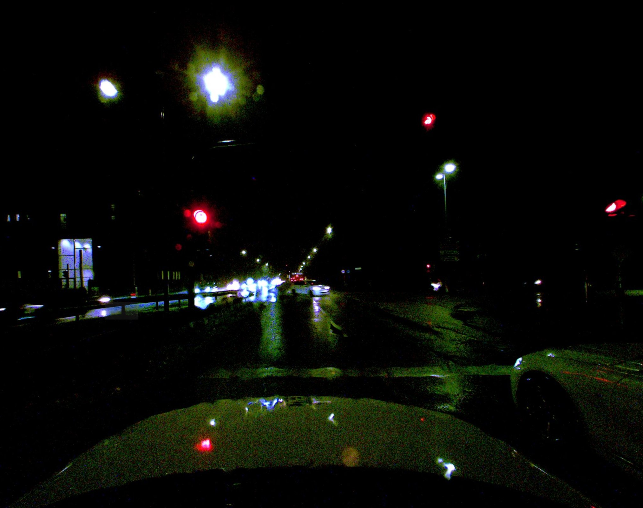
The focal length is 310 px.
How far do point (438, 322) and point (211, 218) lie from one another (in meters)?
8.07

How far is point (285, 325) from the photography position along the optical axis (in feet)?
34.1

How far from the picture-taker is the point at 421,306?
52.3 ft

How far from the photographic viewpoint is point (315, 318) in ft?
39.5

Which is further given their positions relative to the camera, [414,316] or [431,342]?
[414,316]

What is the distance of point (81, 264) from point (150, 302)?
61.3ft

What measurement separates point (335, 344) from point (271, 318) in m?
5.60

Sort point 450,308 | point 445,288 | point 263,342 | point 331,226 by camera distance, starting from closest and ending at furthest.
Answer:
point 263,342 → point 450,308 → point 445,288 → point 331,226

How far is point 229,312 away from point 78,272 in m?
23.5

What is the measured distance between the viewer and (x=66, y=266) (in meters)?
25.1

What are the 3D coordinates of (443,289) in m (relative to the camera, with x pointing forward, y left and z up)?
(32.42, -12.26, -3.60)

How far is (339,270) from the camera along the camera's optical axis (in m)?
53.4

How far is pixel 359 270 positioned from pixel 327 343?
3965cm

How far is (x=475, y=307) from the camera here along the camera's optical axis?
15280 mm

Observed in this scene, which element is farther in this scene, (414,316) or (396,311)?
(396,311)

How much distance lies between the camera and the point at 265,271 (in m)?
41.7

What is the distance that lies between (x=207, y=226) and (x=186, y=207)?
0.80 metres

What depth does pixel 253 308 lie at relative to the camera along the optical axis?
47.7 ft

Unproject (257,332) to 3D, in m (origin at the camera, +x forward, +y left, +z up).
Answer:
(8.91, 1.91, -2.30)

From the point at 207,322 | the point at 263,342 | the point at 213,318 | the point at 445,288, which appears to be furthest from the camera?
the point at 445,288

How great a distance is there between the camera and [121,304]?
1251cm

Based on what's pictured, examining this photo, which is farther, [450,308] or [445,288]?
[445,288]

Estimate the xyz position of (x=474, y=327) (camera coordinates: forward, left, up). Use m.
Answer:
(9.44, -4.48, -2.18)
